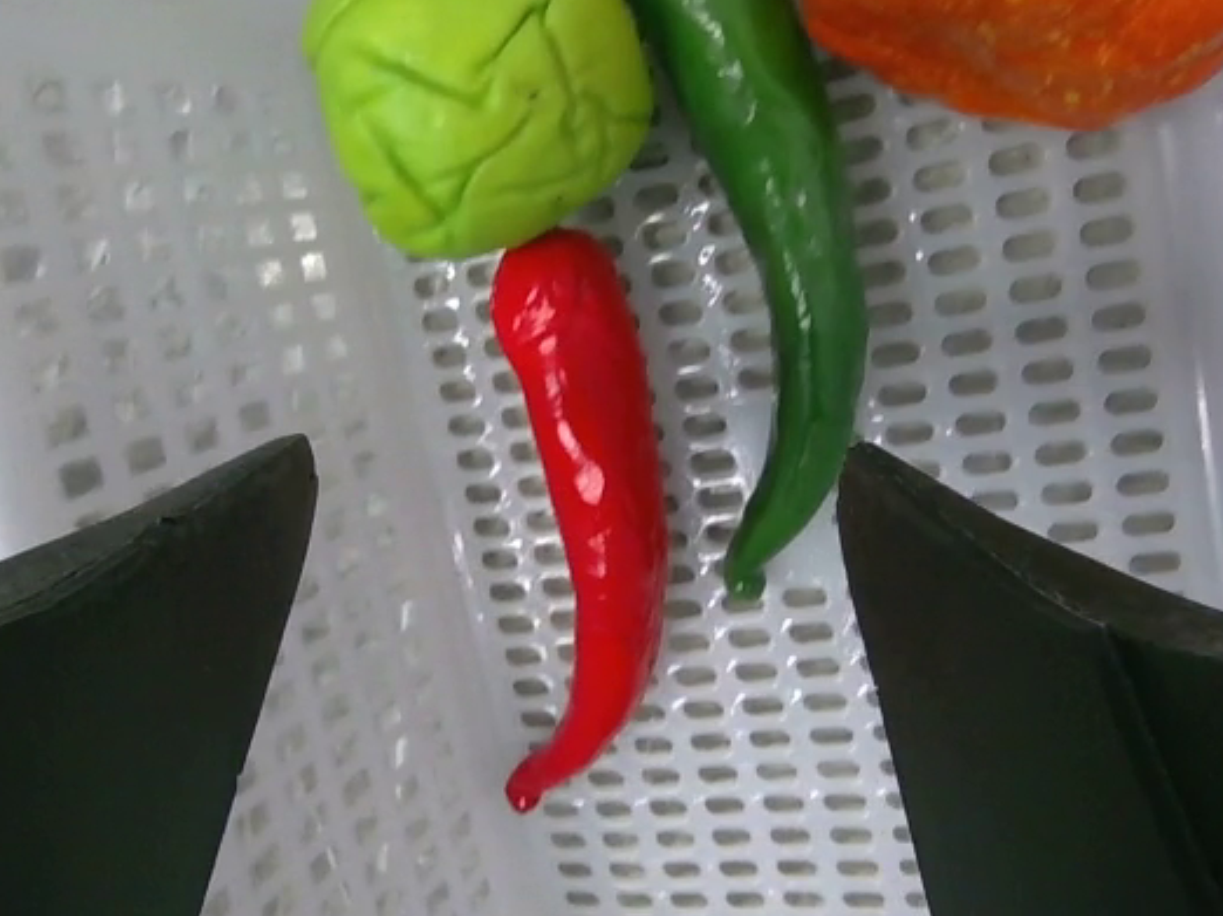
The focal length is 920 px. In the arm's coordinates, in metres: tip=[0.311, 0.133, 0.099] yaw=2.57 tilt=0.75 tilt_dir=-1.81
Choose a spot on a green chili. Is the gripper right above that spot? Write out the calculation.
Green chili: at (715, 15)
Spot straight below the gripper: (679, 371)
Offset right in the picture ≈ 0.013 m
Offset up in the picture ≈ 0.077 m
Picture right, in the arm's axes = (cos(yaw), sin(yaw)) = (cos(2.57), sin(2.57)) = (-0.841, 0.541)
Picture up, in the arm's axes = (-sin(yaw), cos(yaw)) = (-0.541, -0.841)
Move = offset right * picture right + offset up * picture up = 0.013 * (-0.841, 0.541) + 0.077 * (-0.541, -0.841) = (-0.053, -0.058) m
New position = tip + move = (0.311, 0.133) + (-0.053, -0.058) = (0.258, 0.075) m
Distance to move = sqrt((-0.053)^2 + (-0.058)^2) = 0.079 m
Lined up (within 0.02 m)? 0.079 >= 0.02, so no
